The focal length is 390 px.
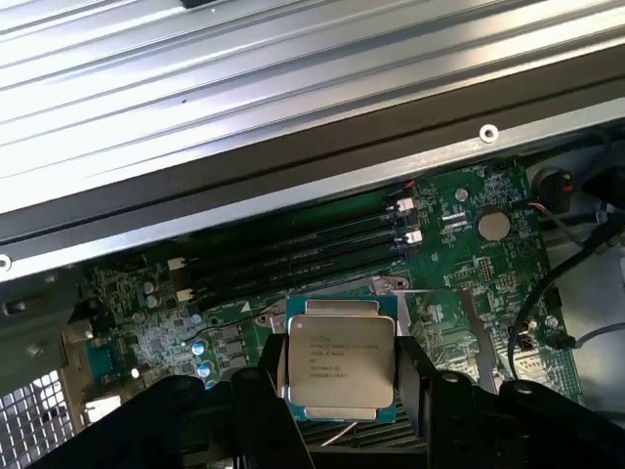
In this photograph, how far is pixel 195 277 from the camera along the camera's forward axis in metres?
0.249

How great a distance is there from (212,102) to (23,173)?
0.493 feet

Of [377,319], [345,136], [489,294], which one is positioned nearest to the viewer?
[345,136]

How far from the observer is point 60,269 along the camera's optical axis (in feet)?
0.376

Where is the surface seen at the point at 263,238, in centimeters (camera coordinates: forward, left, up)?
(25.5, 3.2, 0.0)

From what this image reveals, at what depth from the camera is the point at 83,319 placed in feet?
0.776

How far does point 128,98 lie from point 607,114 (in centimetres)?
28.8

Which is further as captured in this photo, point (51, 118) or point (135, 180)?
point (51, 118)

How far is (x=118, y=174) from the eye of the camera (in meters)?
0.280

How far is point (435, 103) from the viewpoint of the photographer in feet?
0.325

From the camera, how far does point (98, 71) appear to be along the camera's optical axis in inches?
11.06

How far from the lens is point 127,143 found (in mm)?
280

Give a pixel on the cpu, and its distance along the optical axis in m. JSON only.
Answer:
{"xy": [340, 361], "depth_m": 0.139}

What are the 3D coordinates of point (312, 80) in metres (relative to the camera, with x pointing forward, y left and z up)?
(0.275, 0.000, 0.114)

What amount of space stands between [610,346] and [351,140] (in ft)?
0.877

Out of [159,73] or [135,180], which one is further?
[159,73]

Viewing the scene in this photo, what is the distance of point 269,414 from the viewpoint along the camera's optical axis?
0.084 meters

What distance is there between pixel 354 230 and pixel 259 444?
7.35 inches
